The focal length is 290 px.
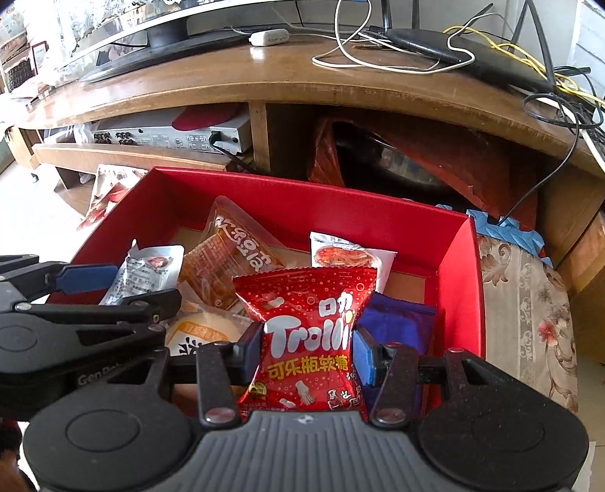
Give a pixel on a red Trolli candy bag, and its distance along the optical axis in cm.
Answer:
(308, 335), 13.2 cm

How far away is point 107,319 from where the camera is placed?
0.100 m

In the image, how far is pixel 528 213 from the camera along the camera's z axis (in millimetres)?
324

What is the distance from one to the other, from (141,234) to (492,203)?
0.374 meters

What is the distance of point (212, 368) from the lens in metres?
0.075

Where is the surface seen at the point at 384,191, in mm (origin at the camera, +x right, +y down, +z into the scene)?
(105, -71, 359)

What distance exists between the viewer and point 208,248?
219 millimetres

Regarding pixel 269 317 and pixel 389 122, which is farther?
pixel 389 122

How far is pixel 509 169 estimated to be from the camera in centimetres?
32.5

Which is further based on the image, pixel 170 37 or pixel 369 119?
pixel 170 37

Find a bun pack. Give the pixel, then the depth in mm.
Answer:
[197, 335], 161 mm

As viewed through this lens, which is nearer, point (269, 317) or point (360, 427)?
point (360, 427)

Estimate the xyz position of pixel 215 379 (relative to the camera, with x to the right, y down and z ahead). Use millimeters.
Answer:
(-24, 35, 69)

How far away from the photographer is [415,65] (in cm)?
25.8

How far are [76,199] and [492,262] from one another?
0.861 metres

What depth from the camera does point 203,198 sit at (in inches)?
9.88

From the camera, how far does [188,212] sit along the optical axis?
0.269m

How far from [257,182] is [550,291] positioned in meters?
0.290

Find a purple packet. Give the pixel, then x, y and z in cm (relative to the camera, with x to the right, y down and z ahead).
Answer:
(395, 323), at (6.0, 4.9, 17.4)

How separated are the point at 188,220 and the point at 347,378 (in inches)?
8.80
